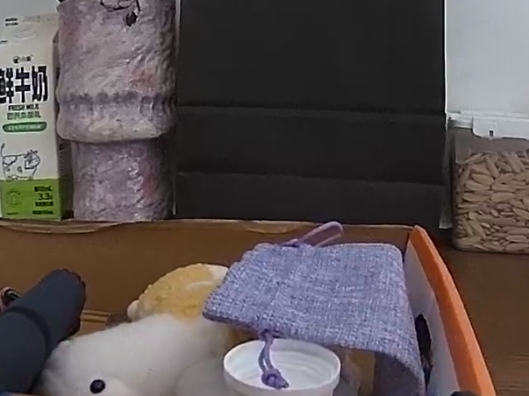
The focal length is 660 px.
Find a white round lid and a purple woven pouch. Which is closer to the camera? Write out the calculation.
White round lid: pixel (309, 369), depth: about 22.1 cm
Purple woven pouch: pixel (299, 290), depth: about 26.6 cm
Comparison: 22.1 < 26.6
Closer to the camera: white round lid
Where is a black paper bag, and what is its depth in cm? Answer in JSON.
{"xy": [309, 100], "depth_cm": 58.4}
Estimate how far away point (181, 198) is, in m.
0.63
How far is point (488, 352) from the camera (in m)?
0.37
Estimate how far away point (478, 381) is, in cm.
18.3
